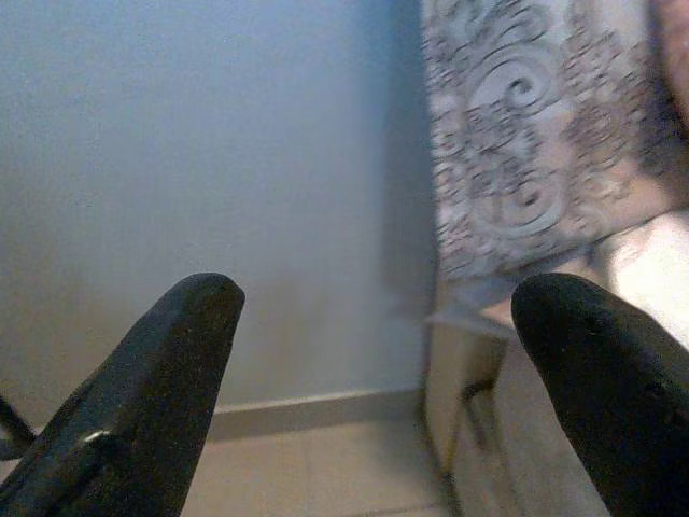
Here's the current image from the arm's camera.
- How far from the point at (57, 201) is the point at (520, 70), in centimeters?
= 52.0
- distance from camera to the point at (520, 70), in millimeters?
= 290
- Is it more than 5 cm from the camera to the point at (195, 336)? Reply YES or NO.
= YES
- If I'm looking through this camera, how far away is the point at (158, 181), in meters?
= 0.516
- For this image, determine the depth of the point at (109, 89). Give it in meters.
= 0.453
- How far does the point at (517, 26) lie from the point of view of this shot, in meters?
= 0.284
